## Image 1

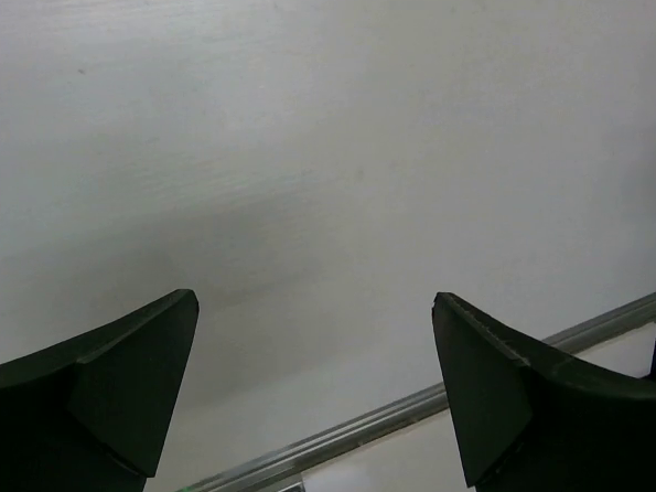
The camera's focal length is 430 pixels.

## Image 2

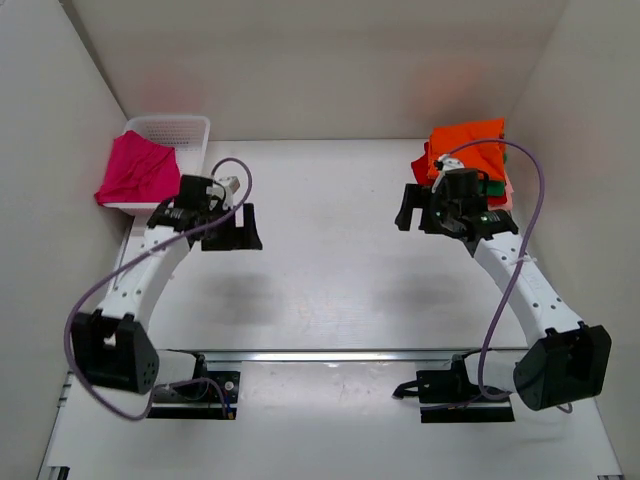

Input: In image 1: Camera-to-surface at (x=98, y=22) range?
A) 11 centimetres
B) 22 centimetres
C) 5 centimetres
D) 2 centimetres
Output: B
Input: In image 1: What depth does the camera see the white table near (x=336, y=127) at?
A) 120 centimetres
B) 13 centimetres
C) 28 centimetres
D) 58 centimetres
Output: C
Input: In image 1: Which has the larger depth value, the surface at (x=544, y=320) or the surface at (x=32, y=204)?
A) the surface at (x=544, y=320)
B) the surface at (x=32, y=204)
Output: A
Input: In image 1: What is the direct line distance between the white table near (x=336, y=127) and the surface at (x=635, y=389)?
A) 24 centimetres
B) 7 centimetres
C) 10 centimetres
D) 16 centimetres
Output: A
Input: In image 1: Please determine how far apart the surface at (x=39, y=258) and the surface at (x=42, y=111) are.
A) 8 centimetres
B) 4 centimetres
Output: A
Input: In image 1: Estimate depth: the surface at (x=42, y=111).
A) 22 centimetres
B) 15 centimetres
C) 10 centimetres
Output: A
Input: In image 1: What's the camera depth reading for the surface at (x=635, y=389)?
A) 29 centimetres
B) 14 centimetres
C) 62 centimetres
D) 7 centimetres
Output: D
